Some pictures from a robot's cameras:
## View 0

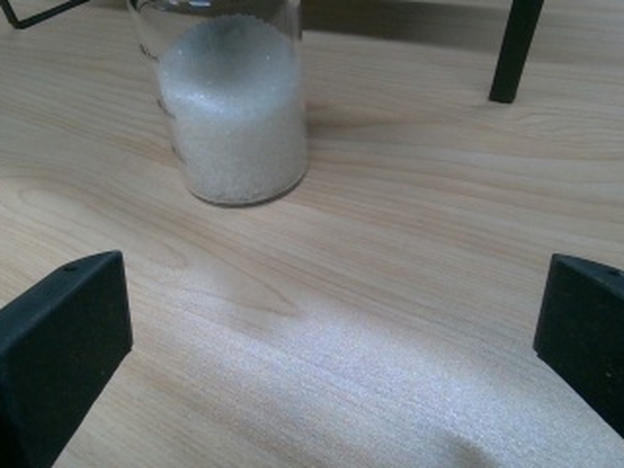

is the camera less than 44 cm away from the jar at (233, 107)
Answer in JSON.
{"estimate": true}
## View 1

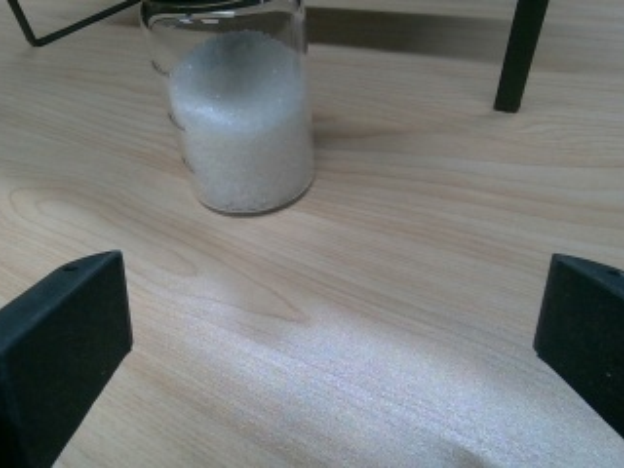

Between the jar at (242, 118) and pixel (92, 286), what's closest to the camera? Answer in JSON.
{"estimate": "pixel (92, 286)"}
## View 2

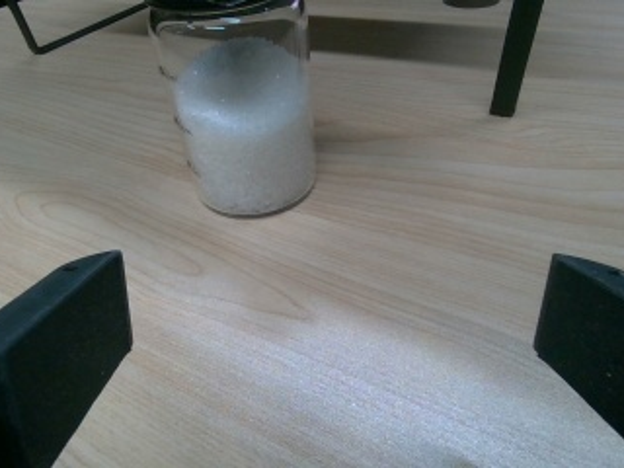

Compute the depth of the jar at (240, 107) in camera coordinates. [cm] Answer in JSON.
{"estimate_cm": 19.8}
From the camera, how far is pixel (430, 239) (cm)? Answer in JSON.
{"estimate_cm": 21.9}
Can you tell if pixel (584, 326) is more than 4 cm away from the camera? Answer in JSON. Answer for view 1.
{"estimate": true}
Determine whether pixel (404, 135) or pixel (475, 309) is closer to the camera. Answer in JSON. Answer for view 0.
{"estimate": "pixel (475, 309)"}
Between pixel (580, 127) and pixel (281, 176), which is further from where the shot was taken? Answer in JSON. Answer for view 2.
{"estimate": "pixel (580, 127)"}
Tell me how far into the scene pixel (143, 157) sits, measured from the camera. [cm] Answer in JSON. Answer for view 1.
{"estimate_cm": 28.3}
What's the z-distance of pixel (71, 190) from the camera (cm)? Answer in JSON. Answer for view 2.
{"estimate_cm": 27.0}
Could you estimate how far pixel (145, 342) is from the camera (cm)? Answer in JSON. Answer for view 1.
{"estimate_cm": 17.9}
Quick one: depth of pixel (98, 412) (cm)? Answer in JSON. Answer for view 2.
{"estimate_cm": 16.0}
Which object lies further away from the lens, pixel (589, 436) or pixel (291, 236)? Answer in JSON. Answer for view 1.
{"estimate": "pixel (291, 236)"}
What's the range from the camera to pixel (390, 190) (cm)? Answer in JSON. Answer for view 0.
{"estimate_cm": 23.3}
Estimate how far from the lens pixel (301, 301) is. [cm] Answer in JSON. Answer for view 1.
{"estimate_cm": 19.1}
